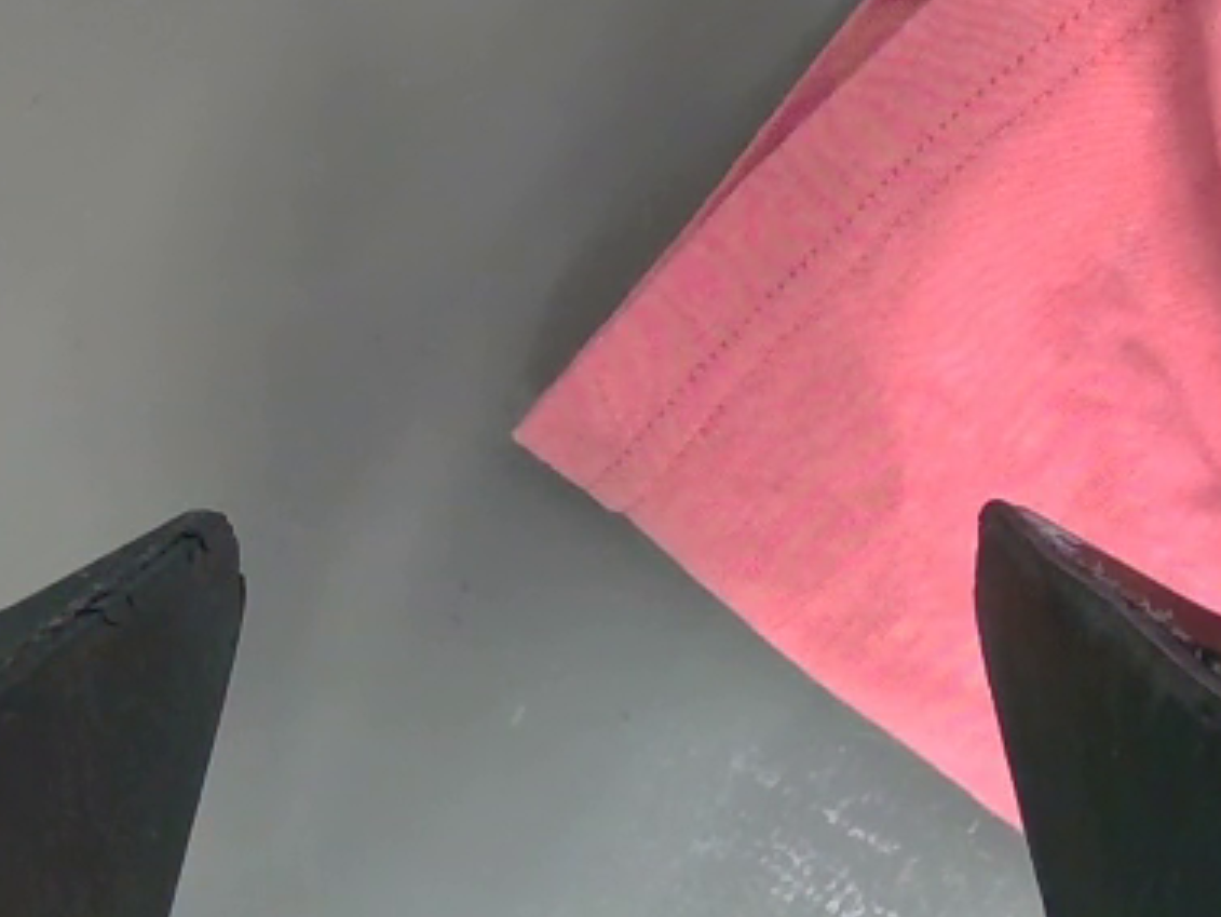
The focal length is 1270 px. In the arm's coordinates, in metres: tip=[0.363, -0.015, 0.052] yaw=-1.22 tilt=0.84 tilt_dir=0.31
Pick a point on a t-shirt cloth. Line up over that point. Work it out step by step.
T-shirt cloth: at (1177, 221)
Spot straight below the gripper: (593, 506)
Error right in the image ~ 0.081 m
Error up in the image ~ 0.040 m
Image right, in the arm's axes = (cos(yaw), sin(yaw)) = (cos(-1.22), sin(-1.22)) = (0.344, -0.939)
Image up, in the arm's axes = (-sin(yaw), cos(yaw)) = (0.939, 0.344)
Move = error right * image right + error up * image up = 0.081 * (0.344, -0.939) + 0.040 * (0.939, 0.344) = (0.065, -0.062) m
Target = tip + move = (0.363, -0.015) + (0.065, -0.062) = (0.428, -0.077) m
Length of the move = sqrt(0.065**2 + (-0.062)**2) = 0.090 m
Lined up before moving (within 0.02 m)? 0.090 >= 0.02, so no
